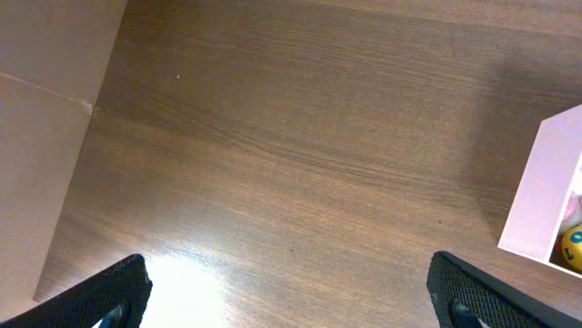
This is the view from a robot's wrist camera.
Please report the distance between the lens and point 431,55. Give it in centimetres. Roughly 45.1 cm
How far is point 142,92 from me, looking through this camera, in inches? Roughly 22.1 in
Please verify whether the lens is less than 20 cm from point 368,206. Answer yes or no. No
